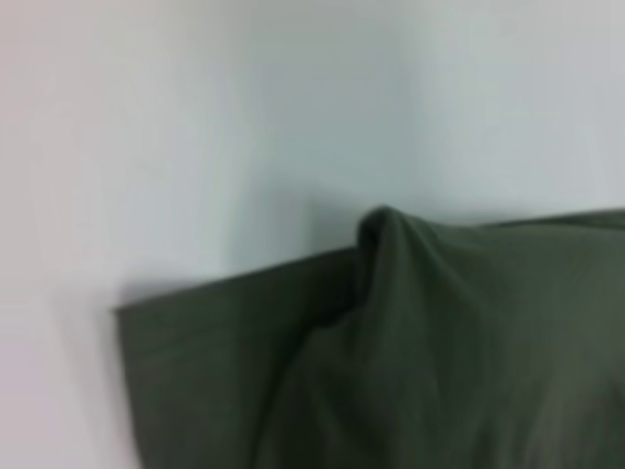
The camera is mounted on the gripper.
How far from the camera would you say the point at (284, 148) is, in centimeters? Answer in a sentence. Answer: It's about 21.8 cm away.
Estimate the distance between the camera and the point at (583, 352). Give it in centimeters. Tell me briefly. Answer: 26.1 cm.
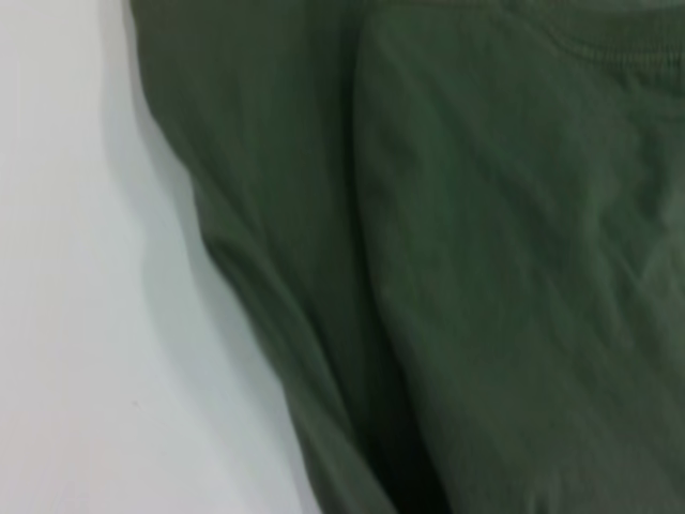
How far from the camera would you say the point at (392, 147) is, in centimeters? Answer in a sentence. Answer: It's about 25.5 cm away.
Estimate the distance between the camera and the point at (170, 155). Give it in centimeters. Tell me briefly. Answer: 22.7 cm.
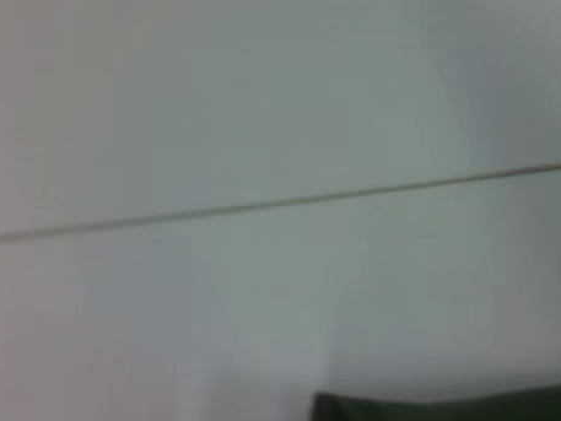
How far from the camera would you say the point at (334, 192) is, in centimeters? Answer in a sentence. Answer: It's about 35.2 cm away.
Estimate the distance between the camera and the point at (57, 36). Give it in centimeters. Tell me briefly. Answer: 38.8 cm.
